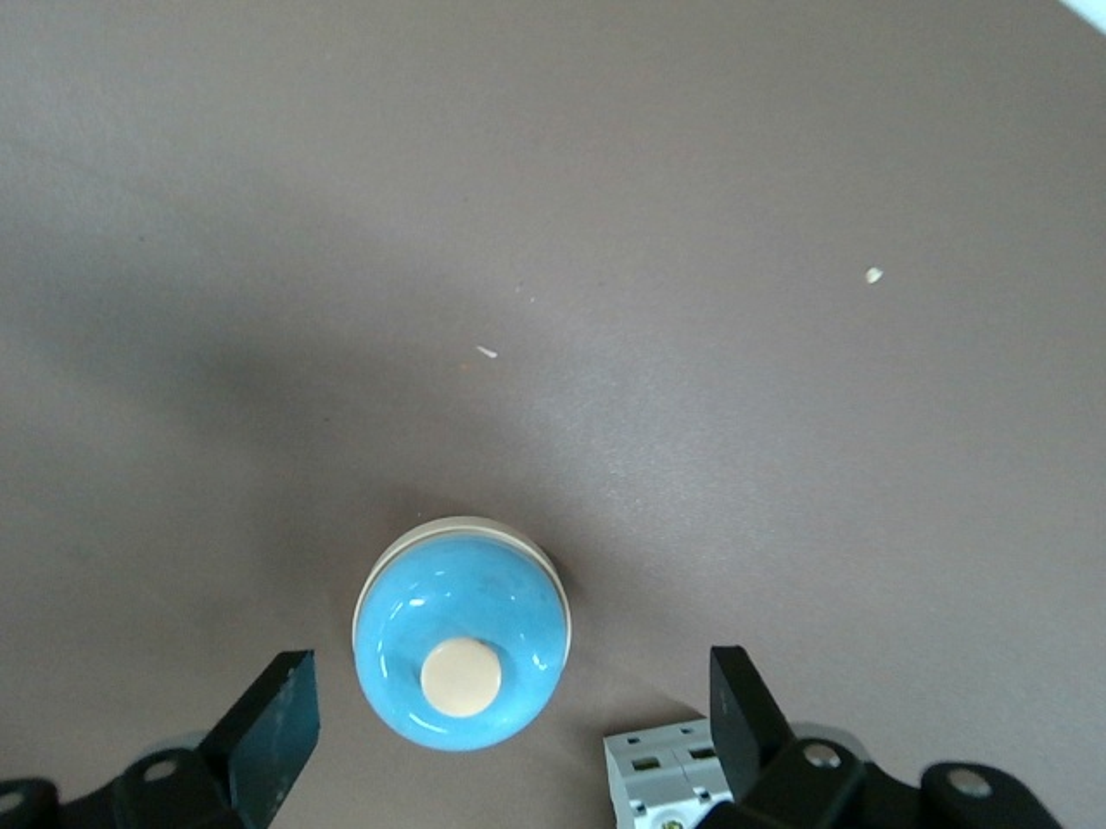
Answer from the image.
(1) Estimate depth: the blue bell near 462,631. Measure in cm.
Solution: 16.8 cm from the camera.
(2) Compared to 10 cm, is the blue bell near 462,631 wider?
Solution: no
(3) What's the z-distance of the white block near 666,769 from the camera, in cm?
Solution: It's 18.7 cm away.
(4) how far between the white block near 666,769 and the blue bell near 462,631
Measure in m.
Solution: Roughly 0.073 m in a straight line.
